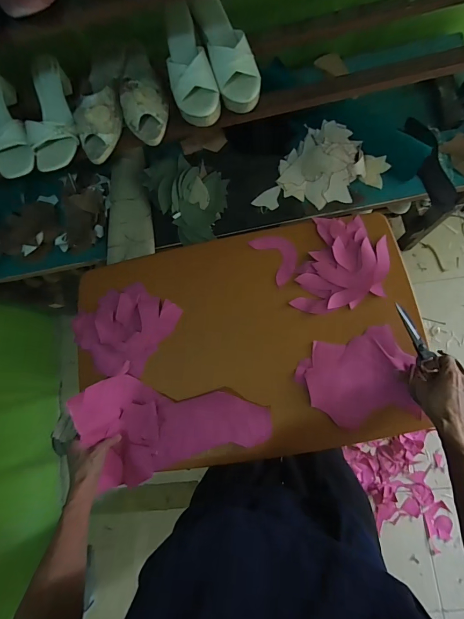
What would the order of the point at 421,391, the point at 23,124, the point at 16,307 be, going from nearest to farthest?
the point at 421,391, the point at 23,124, the point at 16,307

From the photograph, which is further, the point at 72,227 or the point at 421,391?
the point at 72,227

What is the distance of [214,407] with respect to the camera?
673mm

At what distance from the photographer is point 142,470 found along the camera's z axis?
655 millimetres

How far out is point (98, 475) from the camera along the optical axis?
22.20 inches

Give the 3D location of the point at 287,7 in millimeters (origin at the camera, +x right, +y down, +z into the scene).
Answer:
(125, -684, 737)

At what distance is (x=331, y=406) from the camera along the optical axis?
64.7 cm

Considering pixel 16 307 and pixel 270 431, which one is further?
pixel 16 307

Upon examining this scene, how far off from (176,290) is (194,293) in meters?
0.043

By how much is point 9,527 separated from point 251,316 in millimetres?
1156

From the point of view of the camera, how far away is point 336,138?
80.0 cm

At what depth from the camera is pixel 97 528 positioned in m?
1.285

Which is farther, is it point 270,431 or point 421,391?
point 270,431

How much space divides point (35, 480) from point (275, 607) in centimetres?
125.5

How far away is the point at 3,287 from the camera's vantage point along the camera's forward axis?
1062 mm

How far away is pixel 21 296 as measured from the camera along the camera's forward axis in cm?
113.3

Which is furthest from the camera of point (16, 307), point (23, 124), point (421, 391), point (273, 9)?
point (16, 307)

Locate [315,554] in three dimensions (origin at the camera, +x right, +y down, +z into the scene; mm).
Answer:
(96, 279, 370)

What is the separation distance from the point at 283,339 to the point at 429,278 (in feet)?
3.276

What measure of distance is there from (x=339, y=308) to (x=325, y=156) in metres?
0.397

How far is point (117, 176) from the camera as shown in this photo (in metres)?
0.843

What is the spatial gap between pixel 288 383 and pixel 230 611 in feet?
1.396

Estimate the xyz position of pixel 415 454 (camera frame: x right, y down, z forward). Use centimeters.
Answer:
(69.0, 54.4, 121.3)
